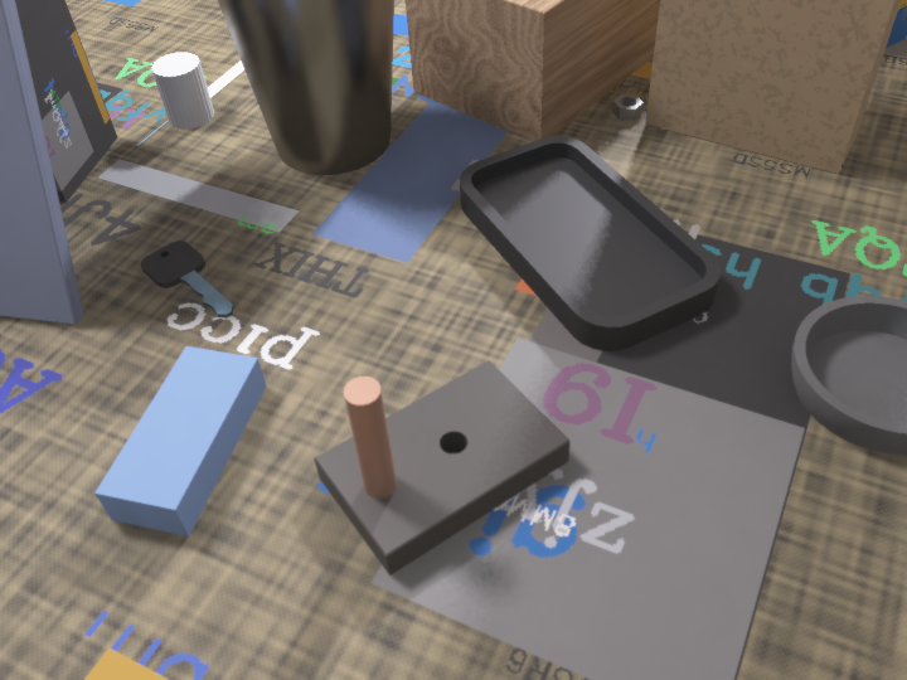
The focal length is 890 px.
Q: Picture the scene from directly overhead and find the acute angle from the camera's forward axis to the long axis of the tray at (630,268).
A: 25 deg
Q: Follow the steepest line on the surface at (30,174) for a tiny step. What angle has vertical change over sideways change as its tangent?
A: 72 deg
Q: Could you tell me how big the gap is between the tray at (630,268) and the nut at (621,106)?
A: 43 millimeters
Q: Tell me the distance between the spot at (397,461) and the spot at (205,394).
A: 74 millimeters
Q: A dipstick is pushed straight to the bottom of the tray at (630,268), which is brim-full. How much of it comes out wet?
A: 8 millimeters
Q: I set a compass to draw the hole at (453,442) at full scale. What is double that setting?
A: 10 millimeters
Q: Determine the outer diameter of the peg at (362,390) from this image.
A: 11 millimeters
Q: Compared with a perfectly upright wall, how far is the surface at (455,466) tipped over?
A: 90 deg
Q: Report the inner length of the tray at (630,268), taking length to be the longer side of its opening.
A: 109 millimeters
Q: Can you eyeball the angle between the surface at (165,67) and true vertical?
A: 90 deg
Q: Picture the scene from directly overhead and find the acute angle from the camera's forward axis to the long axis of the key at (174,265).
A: 40 deg
